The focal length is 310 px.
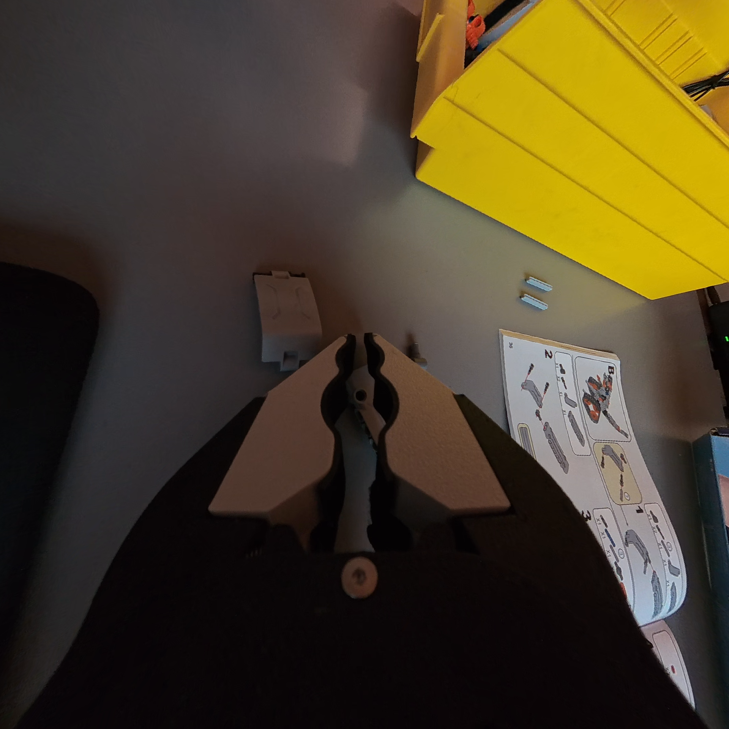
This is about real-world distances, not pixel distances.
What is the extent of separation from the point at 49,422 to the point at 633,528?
0.294 meters

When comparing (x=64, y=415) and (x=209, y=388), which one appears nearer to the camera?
(x=64, y=415)

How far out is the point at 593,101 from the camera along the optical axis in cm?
13.6

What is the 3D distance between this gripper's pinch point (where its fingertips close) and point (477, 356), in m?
0.081

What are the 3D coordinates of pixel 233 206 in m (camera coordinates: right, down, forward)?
(-0.062, -0.075, 0.145)

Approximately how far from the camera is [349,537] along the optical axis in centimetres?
13.6

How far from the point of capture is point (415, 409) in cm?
9.0

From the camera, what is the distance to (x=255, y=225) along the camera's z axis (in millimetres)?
148

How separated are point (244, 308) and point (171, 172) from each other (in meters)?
0.069

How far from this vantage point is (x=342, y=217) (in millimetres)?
170

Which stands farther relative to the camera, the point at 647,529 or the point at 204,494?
the point at 647,529

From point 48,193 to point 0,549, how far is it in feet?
0.401

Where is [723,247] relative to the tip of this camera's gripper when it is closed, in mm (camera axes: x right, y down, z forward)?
(246, -66, 55)

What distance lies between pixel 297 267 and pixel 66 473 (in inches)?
4.68

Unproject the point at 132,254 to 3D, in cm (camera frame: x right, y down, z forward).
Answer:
(-9.4, -4.4, 12.4)

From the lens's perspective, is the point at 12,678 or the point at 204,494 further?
the point at 12,678

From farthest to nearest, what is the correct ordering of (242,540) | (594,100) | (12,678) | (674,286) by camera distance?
(674,286) → (594,100) → (12,678) → (242,540)

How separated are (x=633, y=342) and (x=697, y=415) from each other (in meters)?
0.101

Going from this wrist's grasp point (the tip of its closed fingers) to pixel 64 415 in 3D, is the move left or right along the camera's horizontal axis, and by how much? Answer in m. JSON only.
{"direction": "left", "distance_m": 0.096}

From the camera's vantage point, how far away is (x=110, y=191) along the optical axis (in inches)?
4.94

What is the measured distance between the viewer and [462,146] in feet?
0.554

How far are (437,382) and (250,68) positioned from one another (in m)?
0.197

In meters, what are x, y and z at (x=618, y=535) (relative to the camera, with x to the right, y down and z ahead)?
(0.152, 0.102, 0.183)

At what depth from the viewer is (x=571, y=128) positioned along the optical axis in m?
0.149

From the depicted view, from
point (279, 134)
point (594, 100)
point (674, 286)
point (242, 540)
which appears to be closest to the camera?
point (242, 540)

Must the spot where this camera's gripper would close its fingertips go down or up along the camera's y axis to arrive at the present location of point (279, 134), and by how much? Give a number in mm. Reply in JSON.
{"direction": "up", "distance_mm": 110}

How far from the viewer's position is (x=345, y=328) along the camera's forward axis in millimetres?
156
